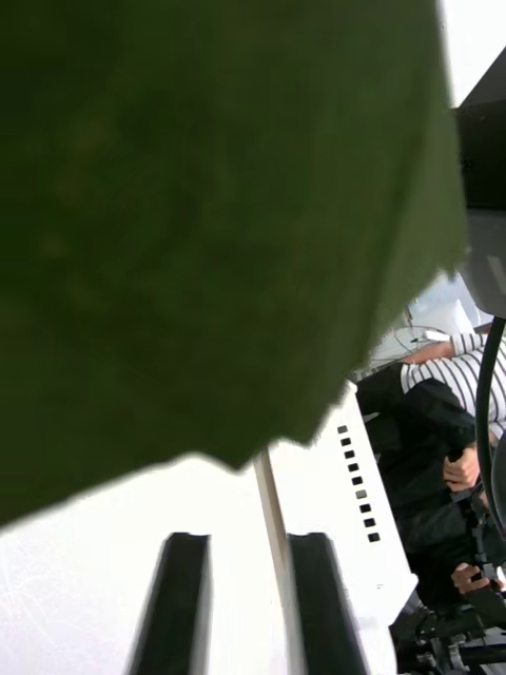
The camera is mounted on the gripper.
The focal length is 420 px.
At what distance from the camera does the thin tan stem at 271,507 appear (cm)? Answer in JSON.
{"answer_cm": 58.7}
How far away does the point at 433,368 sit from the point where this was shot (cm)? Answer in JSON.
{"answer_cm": 243.2}
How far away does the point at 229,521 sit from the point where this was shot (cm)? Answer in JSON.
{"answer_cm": 48.7}
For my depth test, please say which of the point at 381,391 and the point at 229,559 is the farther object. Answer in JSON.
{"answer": "point at 381,391"}
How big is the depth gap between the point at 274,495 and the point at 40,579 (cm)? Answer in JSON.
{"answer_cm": 34.1}
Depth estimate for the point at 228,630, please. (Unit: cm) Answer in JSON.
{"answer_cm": 41.3}
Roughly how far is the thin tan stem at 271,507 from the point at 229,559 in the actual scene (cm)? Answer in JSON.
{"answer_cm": 13.9}
